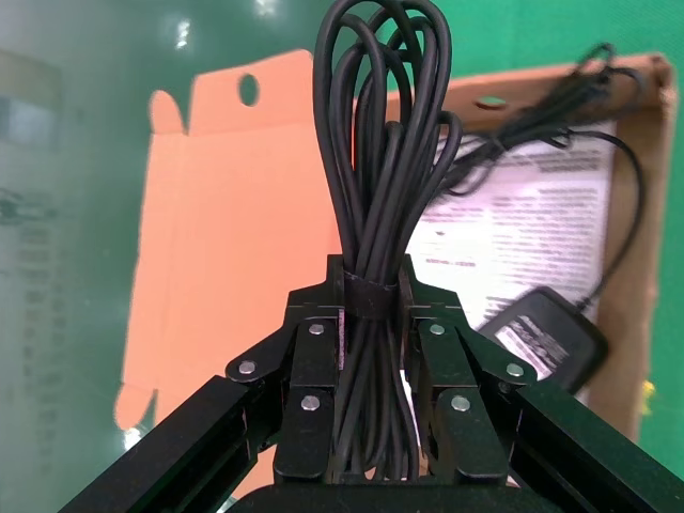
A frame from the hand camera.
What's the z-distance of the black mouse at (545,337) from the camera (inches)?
9.2 inches.
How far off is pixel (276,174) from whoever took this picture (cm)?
38.1 centimeters.
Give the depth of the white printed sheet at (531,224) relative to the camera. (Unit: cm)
25.6 centimeters.
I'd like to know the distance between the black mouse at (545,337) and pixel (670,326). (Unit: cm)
5.5 centimeters.
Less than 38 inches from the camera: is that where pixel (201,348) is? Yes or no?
Yes.
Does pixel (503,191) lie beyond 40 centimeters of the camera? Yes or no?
No.
